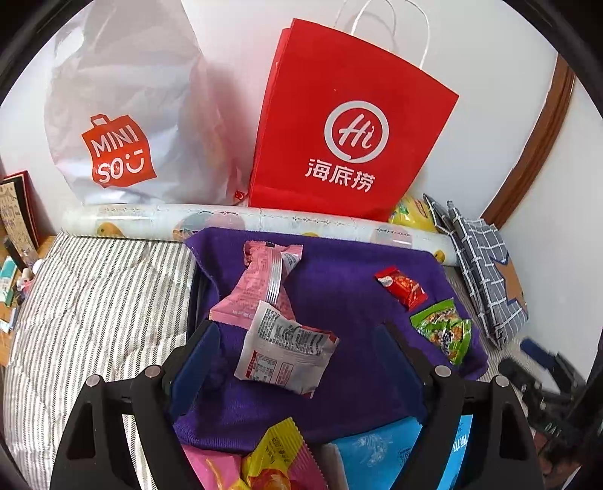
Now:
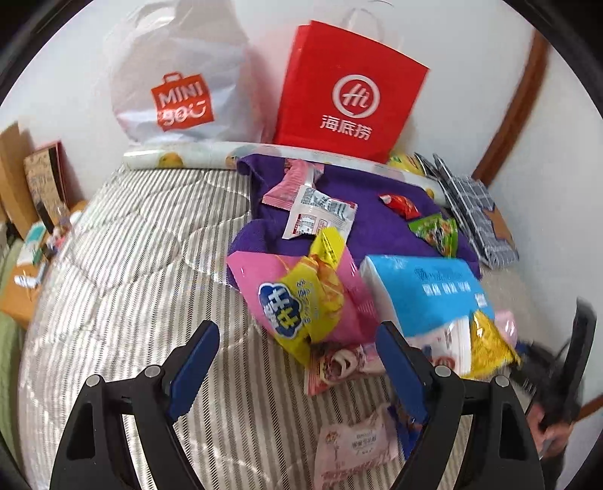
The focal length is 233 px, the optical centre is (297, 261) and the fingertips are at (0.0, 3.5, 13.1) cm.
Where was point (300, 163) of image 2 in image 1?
[261, 258]
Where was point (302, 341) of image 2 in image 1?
out of view
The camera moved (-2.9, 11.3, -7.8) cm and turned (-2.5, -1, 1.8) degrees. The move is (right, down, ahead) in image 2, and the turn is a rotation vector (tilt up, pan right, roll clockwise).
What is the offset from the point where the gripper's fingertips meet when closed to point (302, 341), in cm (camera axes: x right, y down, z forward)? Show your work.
Match in image 1: out of view, so can't triangulate
Estimated depth ≈ 14.4 cm
Right of the camera ≈ 0.3 cm
Down from the camera ≈ 5.1 cm
Offset = (right, down, depth) − fingertips = (0.3, 5.1, 14.4) − (0.0, 3.5, 13.1) = (0.3, 1.6, 1.3) cm
Is that point where the fingertips would close? no
